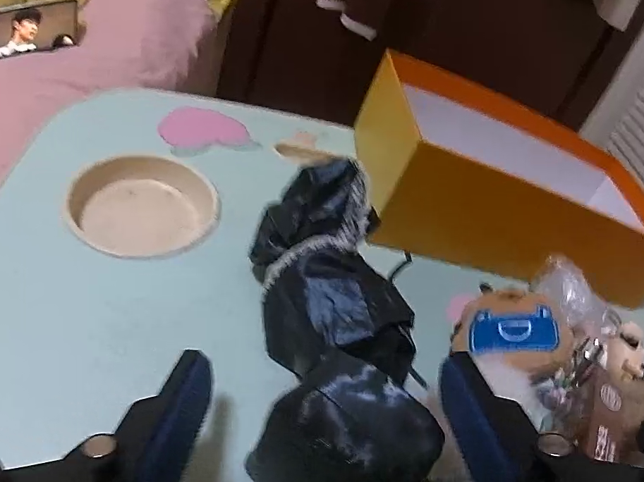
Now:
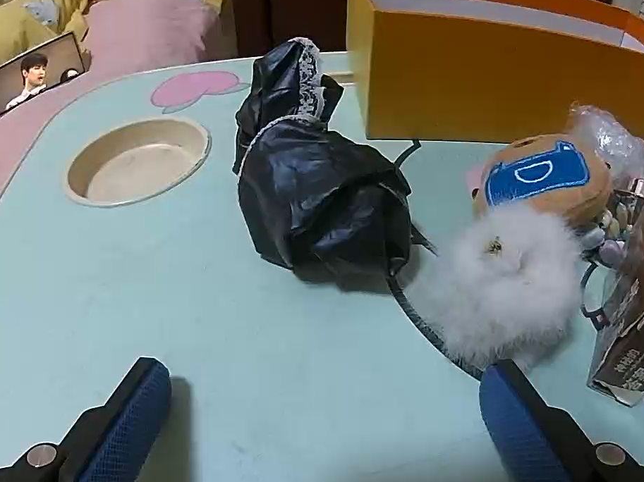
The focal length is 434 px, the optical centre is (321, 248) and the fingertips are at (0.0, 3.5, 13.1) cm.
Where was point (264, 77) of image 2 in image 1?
[314, 189]
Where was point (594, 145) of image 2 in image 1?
[561, 298]
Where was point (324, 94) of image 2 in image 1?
[367, 227]
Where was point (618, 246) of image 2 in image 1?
[561, 395]
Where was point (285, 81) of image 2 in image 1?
[333, 203]
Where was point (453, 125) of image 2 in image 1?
[443, 247]
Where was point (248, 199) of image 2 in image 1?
[275, 309]
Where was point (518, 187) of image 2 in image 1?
[499, 341]
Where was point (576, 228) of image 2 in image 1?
[536, 381]
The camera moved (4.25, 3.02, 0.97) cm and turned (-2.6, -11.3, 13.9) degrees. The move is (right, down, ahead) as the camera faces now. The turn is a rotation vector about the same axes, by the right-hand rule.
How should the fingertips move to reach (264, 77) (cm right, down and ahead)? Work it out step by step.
In image 1: (314, 189)
Lens distortion: small
With the camera's turn undone = (314, 189) rotated by (2.6, 11.3, -13.9) degrees = (383, 161)
Parallax in x = 383 − 264 = 119 px
Pixels from centre = 383 − 321 = 62 px
Depth = (focal length × move right − pixels from centre × move ahead) ÷ parallax = (434 × 4.25 − 62 × 0.97) ÷ 119 = (1844.5 − 60.14) ÷ 119 = 1784.36 ÷ 119 = 15.0 cm
Right of the camera ≈ -2.1 cm
Down from the camera ≈ -6.3 cm
Offset = (right, down, depth) − fingertips = (-2.1, -6.3, 15.0) − (0.0, 3.5, 13.1) = (-2.1, -9.8, 1.9) cm
Would the fingertips close on that exact spot? no
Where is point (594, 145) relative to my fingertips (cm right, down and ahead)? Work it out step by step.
In image 1: (561, 298)
Lens distortion: too large to triangulate
Depth by eye ≈ 17.4 cm
Right of the camera ≈ 13.1 cm
Down from the camera ≈ -4.9 cm
Offset = (right, down, depth) − fingertips = (13.1, -4.9, 17.4) − (0.0, 3.5, 13.1) = (13.1, -8.4, 4.3) cm
Would the fingertips close on that exact spot? no
